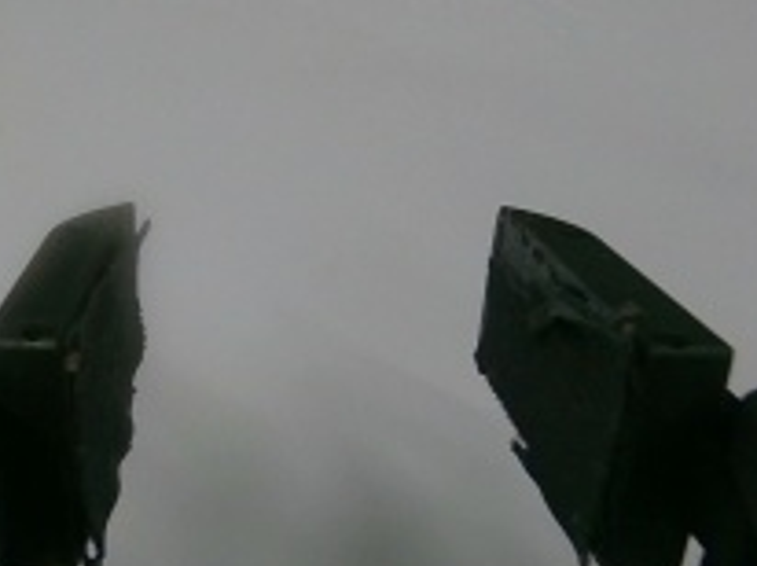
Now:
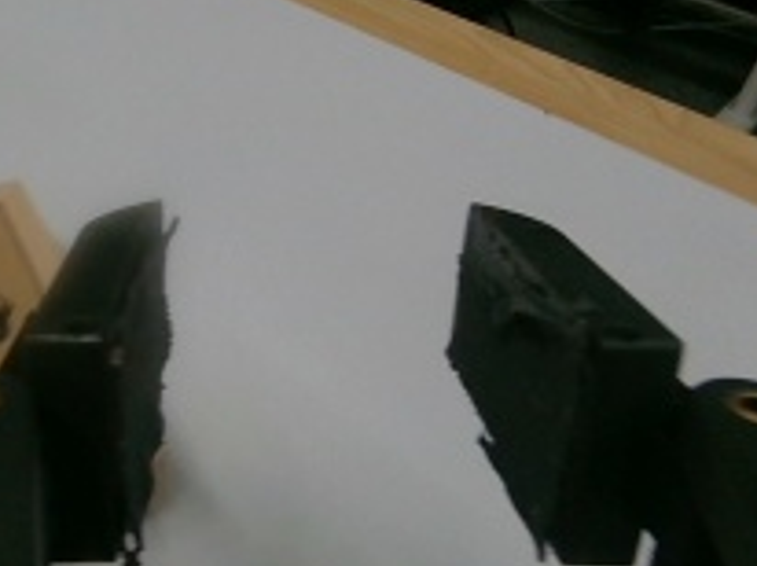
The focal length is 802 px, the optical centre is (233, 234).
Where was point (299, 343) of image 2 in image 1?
[69, 11]
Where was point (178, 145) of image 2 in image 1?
out of view
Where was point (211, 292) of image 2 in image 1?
out of view
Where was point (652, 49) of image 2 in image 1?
out of view
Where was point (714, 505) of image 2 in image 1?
on the gripper
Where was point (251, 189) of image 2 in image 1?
out of view
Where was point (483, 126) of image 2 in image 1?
out of view
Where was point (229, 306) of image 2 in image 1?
out of view
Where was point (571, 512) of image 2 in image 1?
on the gripper
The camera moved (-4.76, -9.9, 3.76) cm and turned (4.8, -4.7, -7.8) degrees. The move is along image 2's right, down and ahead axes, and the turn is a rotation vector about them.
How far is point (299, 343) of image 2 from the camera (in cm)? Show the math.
In image 1: (69, 11)
Lens distortion: small
Corrected for the turn = (69, 11) rotated by (-4.8, 4.7, 7.8) degrees = (165, 69)
Parallax in y = 69 - 343 = -274 px
Pixels from centre = 69 - 234 = -165 px
Depth = (focal length × move down - pixels from centre × move ahead) / parallax = (802 × (-9.9) - (-165) × 3.76) / (-274) = (-7939.8 - (-620.4)) / (-274) = -7319.4 / (-274) = 26.7 cm
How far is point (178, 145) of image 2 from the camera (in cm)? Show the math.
In image 1: out of view, so can't triangulate
Estimated depth ≈ 34.5 cm
